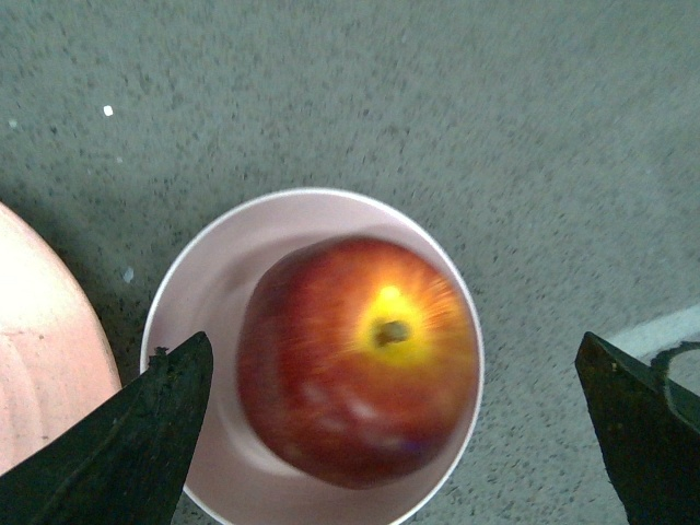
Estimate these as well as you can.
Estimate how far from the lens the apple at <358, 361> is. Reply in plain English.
Measured from the camera, the apple at <358, 361> is 0.116 m away.
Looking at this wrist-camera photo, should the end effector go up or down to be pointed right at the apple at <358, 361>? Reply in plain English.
To line up on the apple at <358, 361>, the camera view shows the gripper should go down.
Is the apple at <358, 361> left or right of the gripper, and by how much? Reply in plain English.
Centering the tool tip on the apple at <358, 361> calls for a sideways translation of 0.008 m left.
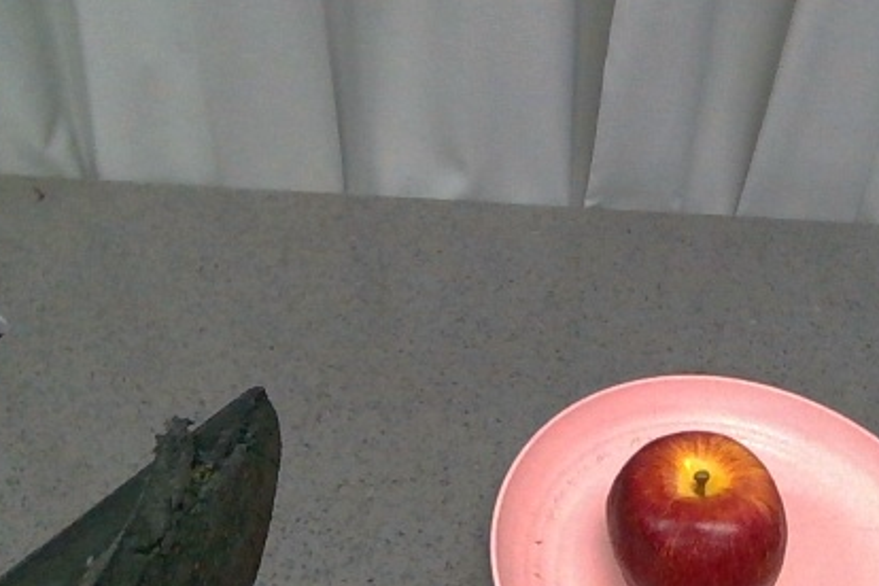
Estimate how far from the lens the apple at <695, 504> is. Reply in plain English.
Measured from the camera, the apple at <695, 504> is 0.353 m away.
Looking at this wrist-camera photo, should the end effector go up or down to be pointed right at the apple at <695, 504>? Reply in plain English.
To line up on the apple at <695, 504>, the camera view shows the gripper should go down.
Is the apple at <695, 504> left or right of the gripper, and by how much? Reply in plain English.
Centering the tool tip on the apple at <695, 504> calls for a sideways translation of 0.053 m right.
